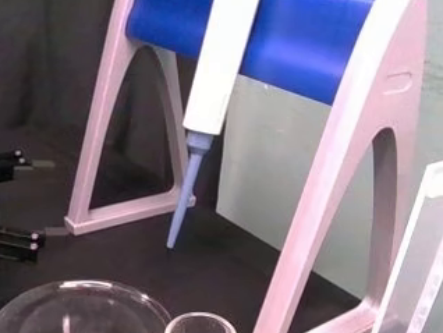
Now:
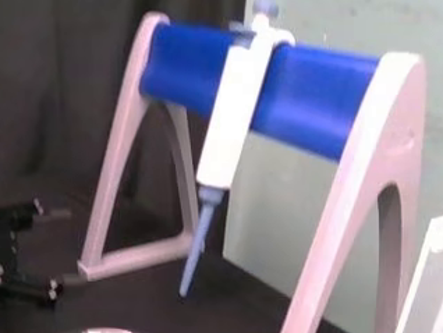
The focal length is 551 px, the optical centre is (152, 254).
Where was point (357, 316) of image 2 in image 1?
[349, 271]
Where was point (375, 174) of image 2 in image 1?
[369, 117]
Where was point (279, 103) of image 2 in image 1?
[271, 43]
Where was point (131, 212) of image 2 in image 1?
[122, 167]
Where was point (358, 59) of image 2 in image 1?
out of view
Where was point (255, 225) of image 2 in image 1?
[249, 180]
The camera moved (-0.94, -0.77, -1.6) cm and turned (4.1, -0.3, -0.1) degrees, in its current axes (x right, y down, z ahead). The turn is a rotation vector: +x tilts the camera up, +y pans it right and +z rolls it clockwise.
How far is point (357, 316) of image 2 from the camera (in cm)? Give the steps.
Same point in image 1: (349, 271)
Lens distortion: small
Corrected for the turn = (349, 271) rotated by (-4.1, 0.3, 0.1) degrees = (353, 311)
Disparity in y = 311 - 316 = -5 px, too small to triangulate
Depth by eye ≈ 89.0 cm
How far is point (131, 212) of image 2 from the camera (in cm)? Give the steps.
Same point in image 1: (122, 167)
Lens distortion: small
Corrected for the turn = (122, 167) rotated by (-4.1, 0.3, 0.1) degrees = (125, 207)
Disparity in x = 125 - 131 = -6 px, too small to triangulate
Depth by eye ≈ 78.7 cm
